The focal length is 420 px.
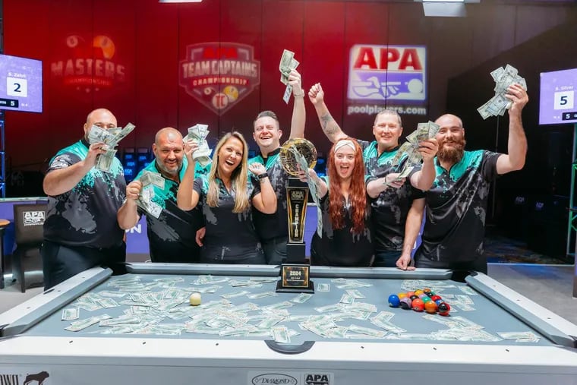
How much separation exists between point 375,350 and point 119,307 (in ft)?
3.26

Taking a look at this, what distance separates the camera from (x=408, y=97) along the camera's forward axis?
7.43 meters

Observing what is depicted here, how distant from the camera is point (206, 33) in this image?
734 centimetres

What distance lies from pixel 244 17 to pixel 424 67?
327 centimetres

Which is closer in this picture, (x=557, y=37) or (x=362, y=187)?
(x=362, y=187)

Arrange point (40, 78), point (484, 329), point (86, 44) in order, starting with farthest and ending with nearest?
point (86, 44), point (40, 78), point (484, 329)

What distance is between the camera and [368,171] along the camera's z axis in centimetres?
274

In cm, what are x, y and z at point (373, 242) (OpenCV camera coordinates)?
(48, 28, 237)

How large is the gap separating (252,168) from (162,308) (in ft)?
3.44

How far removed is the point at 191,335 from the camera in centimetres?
135

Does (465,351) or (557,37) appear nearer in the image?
(465,351)

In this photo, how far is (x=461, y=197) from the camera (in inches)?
93.8

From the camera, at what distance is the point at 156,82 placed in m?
7.47

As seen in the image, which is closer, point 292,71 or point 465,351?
point 465,351

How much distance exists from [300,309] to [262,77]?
637 cm

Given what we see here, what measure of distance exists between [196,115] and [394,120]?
545 cm

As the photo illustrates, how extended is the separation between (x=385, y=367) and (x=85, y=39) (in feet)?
26.0

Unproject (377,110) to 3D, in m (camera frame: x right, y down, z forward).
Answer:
(1.59, -1.47, 7.50)

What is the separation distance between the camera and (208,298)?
1746 millimetres

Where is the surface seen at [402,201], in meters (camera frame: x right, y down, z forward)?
(0.69, 0.05, 2.52)

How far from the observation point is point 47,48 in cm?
732

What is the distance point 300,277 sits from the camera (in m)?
1.88

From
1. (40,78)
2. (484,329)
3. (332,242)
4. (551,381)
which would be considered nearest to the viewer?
(551,381)
